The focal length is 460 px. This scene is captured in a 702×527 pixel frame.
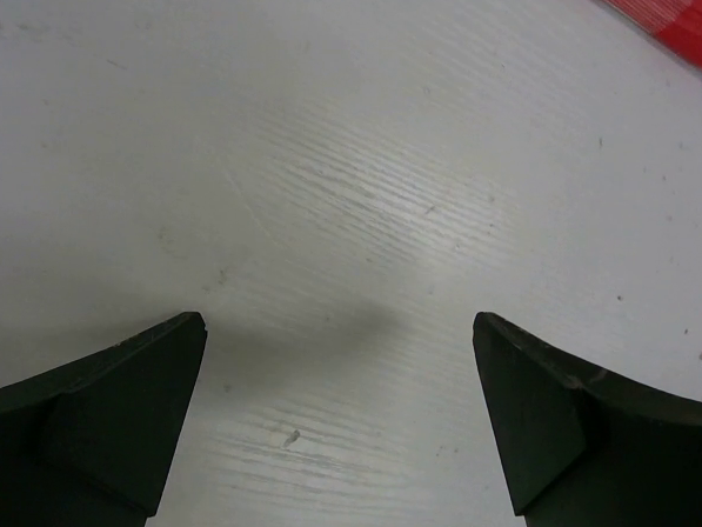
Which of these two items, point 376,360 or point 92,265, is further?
point 376,360

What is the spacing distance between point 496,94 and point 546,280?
0.271 feet

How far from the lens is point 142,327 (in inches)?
6.00

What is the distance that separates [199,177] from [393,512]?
0.497 ft

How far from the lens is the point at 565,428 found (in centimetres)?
8.7

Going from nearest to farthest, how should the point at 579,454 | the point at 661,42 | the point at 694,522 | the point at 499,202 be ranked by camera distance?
the point at 694,522
the point at 579,454
the point at 499,202
the point at 661,42

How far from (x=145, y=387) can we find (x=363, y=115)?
0.383 ft

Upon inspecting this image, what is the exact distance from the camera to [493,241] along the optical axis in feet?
0.630

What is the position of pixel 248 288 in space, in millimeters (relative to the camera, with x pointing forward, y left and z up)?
(162, 36, -9)

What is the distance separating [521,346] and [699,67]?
0.202m

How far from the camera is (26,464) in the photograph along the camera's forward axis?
7.1 centimetres

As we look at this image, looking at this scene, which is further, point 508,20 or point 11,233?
point 508,20

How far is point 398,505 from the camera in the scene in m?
0.187

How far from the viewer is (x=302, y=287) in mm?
168

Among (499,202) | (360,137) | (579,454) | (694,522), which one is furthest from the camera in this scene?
(499,202)

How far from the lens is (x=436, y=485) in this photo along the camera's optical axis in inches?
7.57

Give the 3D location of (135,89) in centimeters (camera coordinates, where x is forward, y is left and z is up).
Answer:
(14.7, 6.8, 5.5)

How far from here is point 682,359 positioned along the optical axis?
23.4cm

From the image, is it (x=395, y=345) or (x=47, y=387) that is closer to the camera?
(x=47, y=387)

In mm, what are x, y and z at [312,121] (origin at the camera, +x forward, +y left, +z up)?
(165, 14, 50)

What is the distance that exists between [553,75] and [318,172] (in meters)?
0.114

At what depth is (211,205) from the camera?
15.6cm

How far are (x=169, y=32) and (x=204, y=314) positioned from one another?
9.2cm
